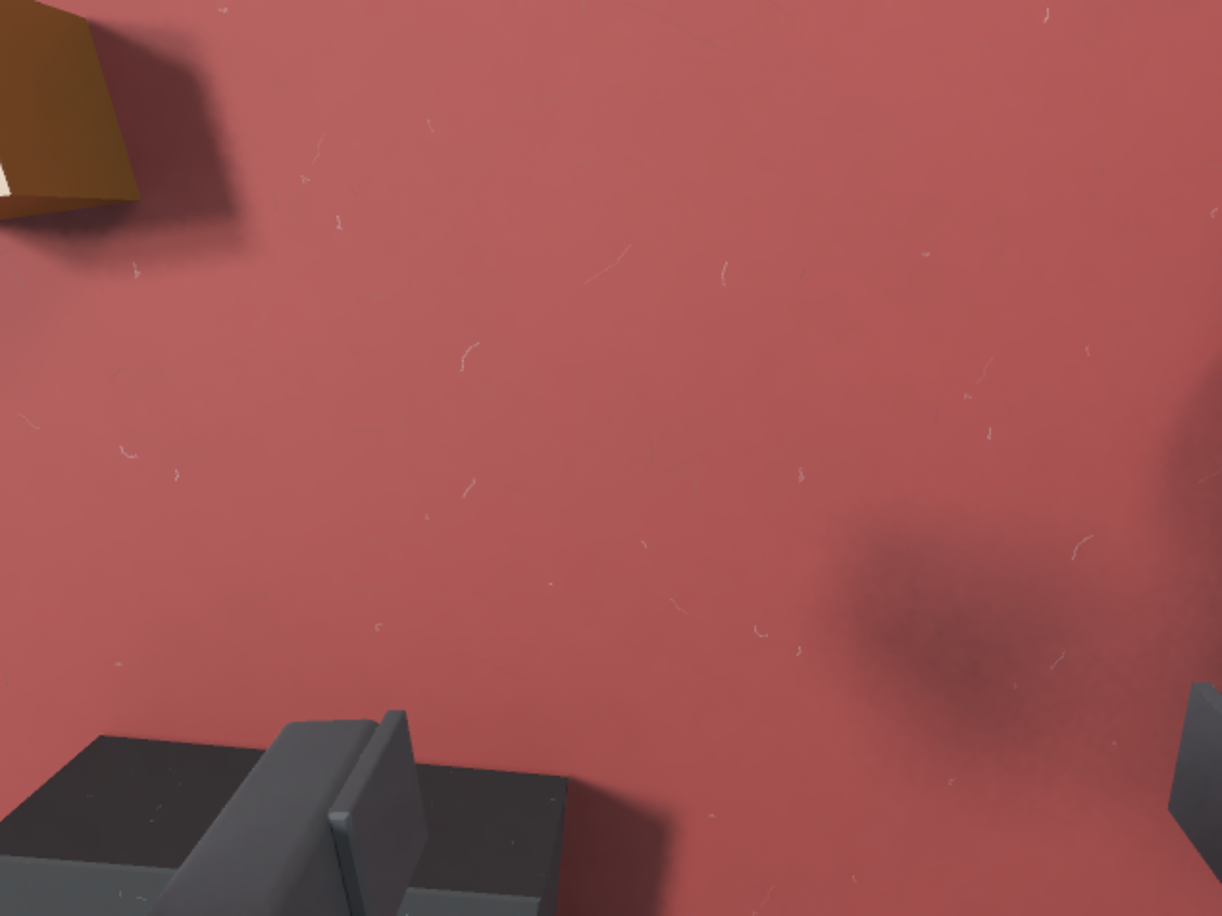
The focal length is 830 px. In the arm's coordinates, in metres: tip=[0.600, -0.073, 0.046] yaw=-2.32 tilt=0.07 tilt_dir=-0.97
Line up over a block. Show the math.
Block: pixel (4, 112)
Where the gripper would land: (741, 475)
Error right in the picture ≈ -0.143 m
Error up in the picture ≈ 0.091 m
Picture right, in the arm's axes = (cos(yaw), sin(yaw)) = (cos(-2.32), sin(-2.32)) = (-0.681, -0.732)
Picture up, in the arm's axes = (-sin(yaw), cos(yaw)) = (0.732, -0.681)
Move = error right * picture right + error up * picture up = -0.143 * (-0.681, -0.732) + 0.091 * (0.732, -0.681) = (0.164, 0.043) m
Target = tip + move = (0.600, -0.073) + (0.164, 0.043) = (0.764, -0.030) m
Length of the move = sqrt(0.164^2 + 0.043^2) = 0.170 m
Lined up before the move (within 0.02 m)? 0.170 >= 0.02, so no
